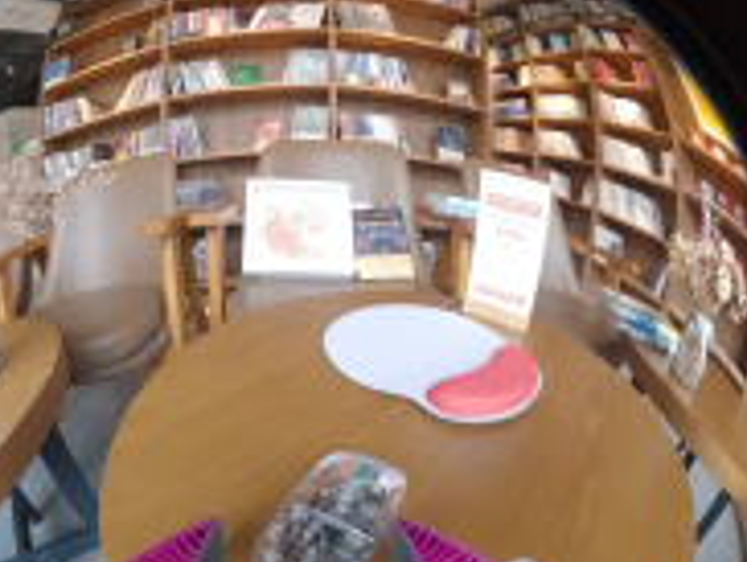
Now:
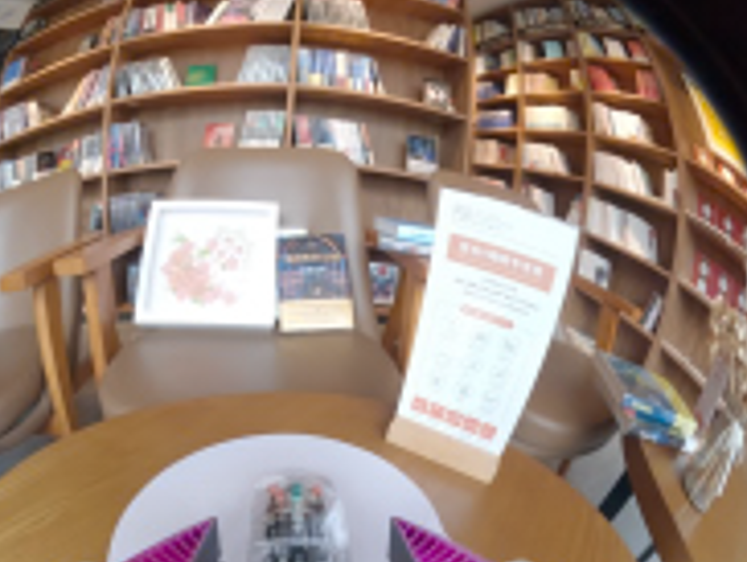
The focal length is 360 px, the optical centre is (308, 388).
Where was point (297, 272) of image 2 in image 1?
[368, 235]
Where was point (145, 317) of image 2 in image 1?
[251, 267]
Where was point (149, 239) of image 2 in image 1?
[249, 209]
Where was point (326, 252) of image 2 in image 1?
[389, 220]
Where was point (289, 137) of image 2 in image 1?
[334, 130]
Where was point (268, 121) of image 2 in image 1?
[314, 116]
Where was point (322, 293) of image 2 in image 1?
[388, 251]
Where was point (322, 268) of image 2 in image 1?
[387, 232]
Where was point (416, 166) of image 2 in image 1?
[445, 154]
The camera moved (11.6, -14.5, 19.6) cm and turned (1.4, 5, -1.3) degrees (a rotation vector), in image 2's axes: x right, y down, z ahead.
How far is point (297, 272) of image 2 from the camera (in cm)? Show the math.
Same point in image 1: (368, 235)
Lens distortion: too large to triangulate
Estimated depth ≈ 73.9 cm
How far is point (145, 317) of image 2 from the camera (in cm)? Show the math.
Same point in image 1: (251, 267)
Lens distortion: too large to triangulate
Estimated depth ≈ 67.8 cm
